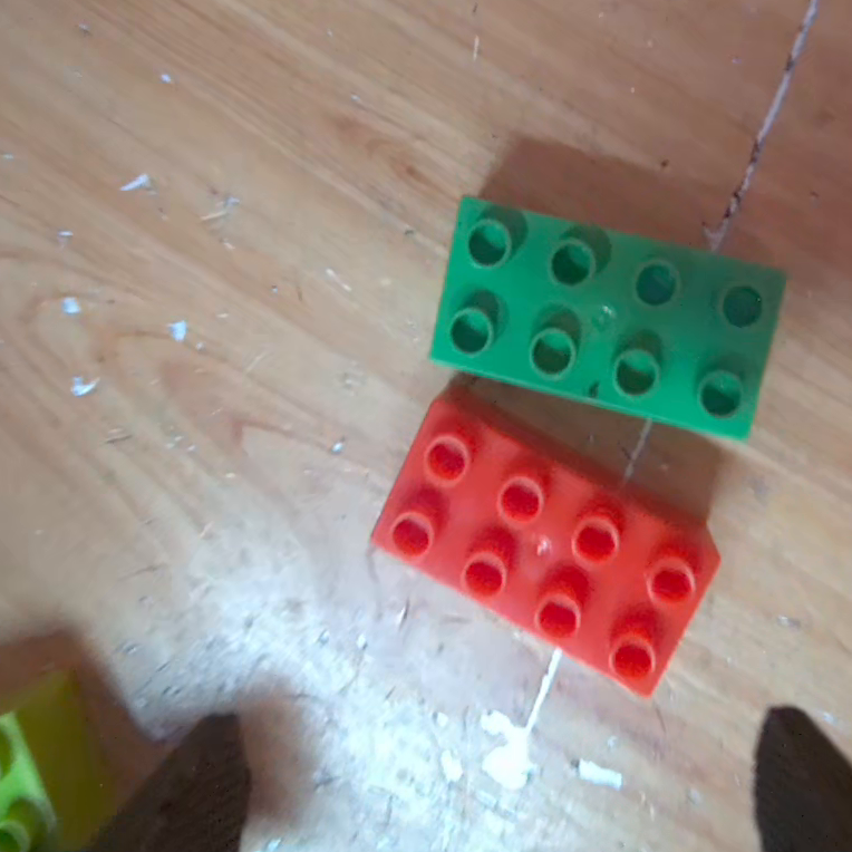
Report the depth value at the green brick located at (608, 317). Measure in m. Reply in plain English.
The camera is 0.147 m from the green brick located at (608, 317).
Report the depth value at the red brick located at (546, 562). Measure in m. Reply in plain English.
The camera is 0.151 m from the red brick located at (546, 562).
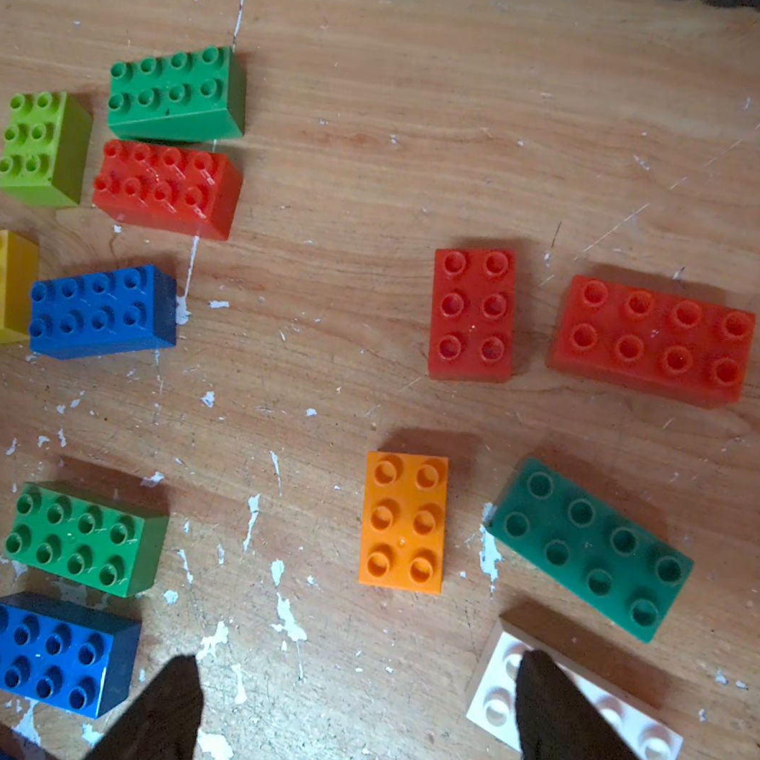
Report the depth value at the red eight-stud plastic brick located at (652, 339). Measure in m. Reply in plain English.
The camera is 0.179 m from the red eight-stud plastic brick located at (652, 339).
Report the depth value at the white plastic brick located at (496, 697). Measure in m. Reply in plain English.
The camera is 0.168 m from the white plastic brick located at (496, 697).
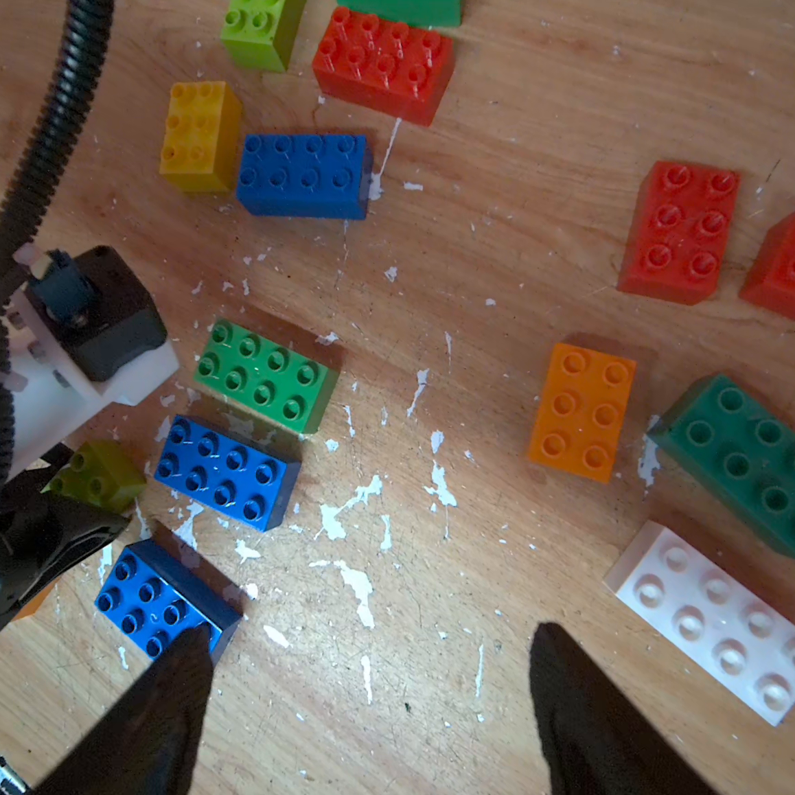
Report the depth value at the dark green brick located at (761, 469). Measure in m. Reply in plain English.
The camera is 0.172 m from the dark green brick located at (761, 469).
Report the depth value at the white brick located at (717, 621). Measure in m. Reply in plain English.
The camera is 0.170 m from the white brick located at (717, 621).
